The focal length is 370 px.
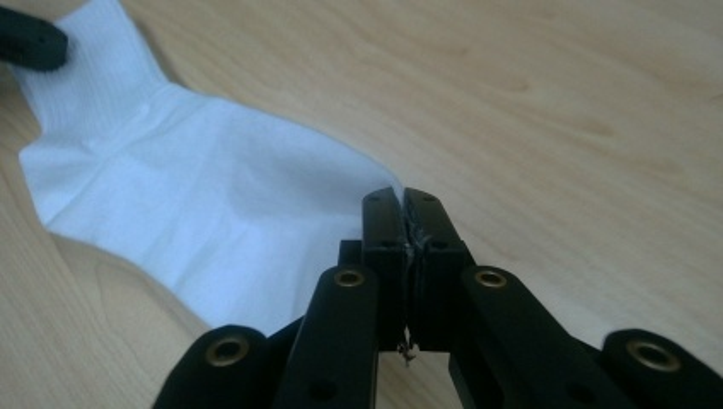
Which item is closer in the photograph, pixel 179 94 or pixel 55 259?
pixel 55 259

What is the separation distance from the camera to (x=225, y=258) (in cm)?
16.8

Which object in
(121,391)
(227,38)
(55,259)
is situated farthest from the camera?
(227,38)

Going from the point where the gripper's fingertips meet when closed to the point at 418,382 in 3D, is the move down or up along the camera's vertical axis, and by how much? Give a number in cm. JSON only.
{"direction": "down", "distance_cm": 6.6}

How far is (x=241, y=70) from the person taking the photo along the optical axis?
225 millimetres

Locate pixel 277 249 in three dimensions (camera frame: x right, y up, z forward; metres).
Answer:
(-0.038, -0.020, 0.167)

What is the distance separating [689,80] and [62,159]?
1.150ft

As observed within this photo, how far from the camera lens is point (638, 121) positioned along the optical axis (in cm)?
20.3

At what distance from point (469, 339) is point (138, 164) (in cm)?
18.4

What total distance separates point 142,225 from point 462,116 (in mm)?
175

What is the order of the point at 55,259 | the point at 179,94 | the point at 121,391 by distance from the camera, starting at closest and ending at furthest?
1. the point at 121,391
2. the point at 55,259
3. the point at 179,94

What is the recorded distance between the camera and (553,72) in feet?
0.719

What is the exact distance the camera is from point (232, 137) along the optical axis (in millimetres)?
187

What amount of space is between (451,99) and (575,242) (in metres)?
0.100

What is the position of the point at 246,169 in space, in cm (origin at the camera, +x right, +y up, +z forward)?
(-5.6, 1.7, 18.1)

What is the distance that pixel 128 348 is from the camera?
6.19 inches

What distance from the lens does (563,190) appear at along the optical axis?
0.610 feet

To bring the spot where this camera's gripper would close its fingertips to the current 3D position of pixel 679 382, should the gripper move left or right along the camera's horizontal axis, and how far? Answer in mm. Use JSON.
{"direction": "right", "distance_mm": 34}

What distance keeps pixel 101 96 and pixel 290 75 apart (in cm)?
10.7

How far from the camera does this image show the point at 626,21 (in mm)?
236

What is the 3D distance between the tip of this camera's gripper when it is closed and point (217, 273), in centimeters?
9.3

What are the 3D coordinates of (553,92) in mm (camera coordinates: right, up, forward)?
(111, 64, 213)

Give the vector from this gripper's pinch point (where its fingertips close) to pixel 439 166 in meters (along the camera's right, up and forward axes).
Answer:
(0.032, 0.026, 0.081)

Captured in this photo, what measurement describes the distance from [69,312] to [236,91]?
0.139m

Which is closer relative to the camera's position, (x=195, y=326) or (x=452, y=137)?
(x=195, y=326)

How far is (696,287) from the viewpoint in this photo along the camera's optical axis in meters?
0.164

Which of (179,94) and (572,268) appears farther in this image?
(179,94)
